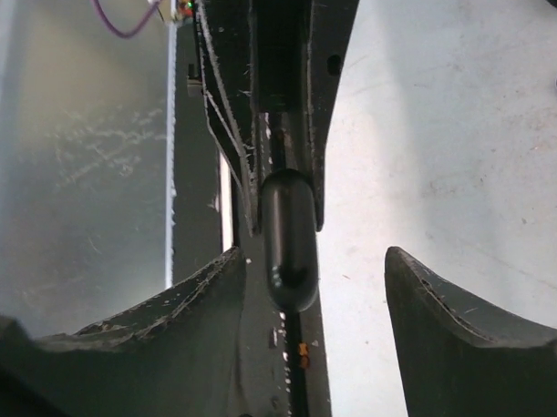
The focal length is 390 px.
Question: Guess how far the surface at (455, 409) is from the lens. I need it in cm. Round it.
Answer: 7 centimetres

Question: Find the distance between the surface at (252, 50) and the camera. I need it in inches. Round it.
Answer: 7 inches

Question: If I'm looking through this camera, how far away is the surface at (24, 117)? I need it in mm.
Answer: 606 millimetres

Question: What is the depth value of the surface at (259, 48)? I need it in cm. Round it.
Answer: 19 centimetres

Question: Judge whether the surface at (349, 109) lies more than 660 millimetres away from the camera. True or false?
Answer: False

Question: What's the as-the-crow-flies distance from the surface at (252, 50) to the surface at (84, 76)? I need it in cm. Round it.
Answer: 49 centimetres

